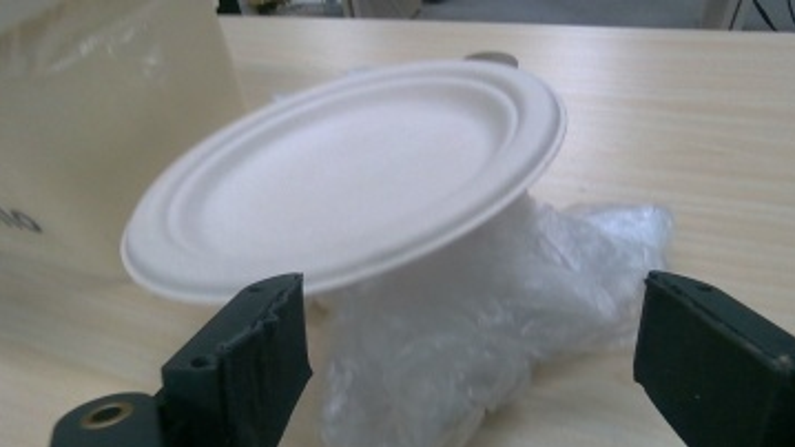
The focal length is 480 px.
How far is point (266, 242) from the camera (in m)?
0.18
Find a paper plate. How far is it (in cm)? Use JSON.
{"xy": [353, 175], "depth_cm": 20.9}
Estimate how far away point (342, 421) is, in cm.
18.3
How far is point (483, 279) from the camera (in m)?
0.20
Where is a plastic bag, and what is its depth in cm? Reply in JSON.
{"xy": [523, 295], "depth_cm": 19.6}
